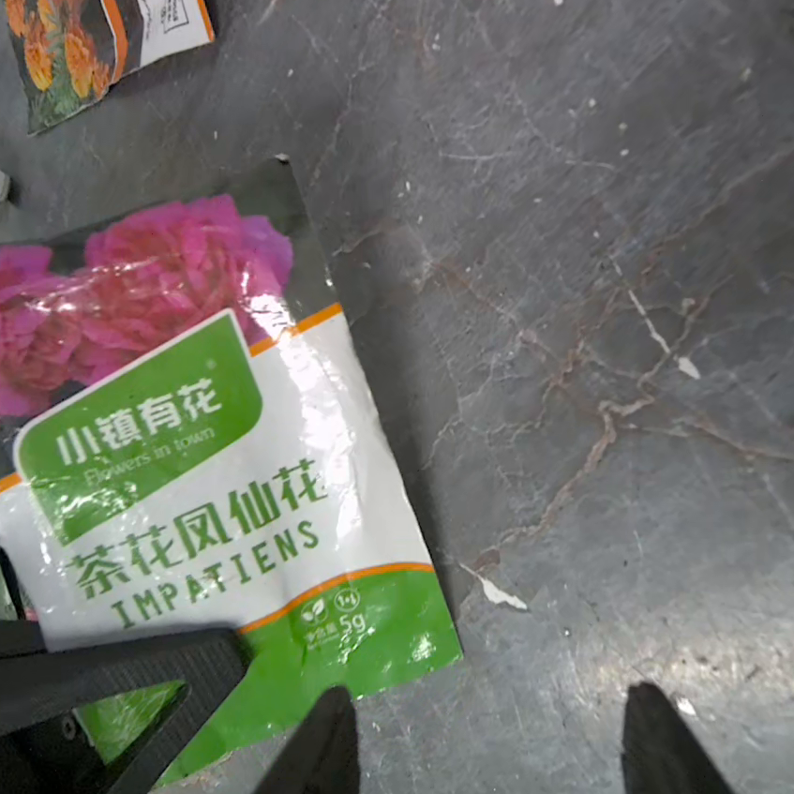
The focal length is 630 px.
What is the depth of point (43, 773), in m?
0.174
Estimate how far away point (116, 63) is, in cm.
26.0
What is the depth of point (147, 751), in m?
0.171
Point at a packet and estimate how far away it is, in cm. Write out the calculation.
Pixel: (127, 367)
Edges: (75, 232), (269, 736)
Apparent size = sqrt((269 - 75)**2 + (736 - 232)**2) = 540 px
True size ~ 14.4 cm
Distance from the camera = focal length * true size / apparent size = 630 * 14.4 / 540 = 16.8 cm
